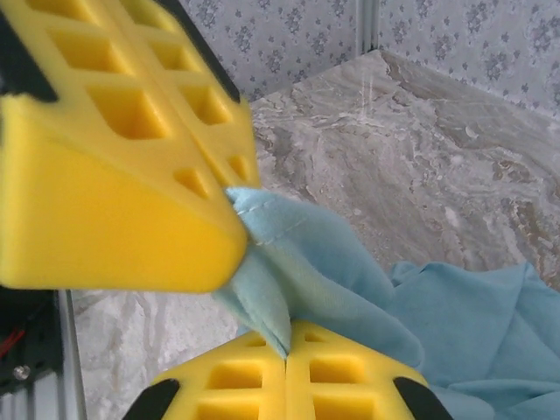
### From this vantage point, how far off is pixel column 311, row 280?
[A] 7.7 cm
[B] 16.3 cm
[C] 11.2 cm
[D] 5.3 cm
[A]

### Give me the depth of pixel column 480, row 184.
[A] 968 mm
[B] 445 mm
[B]

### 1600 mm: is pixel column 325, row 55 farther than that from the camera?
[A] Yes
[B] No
[B]

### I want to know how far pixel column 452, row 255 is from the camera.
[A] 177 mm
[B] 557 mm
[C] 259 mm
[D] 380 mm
[D]

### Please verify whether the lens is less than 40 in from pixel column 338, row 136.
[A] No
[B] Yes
[B]

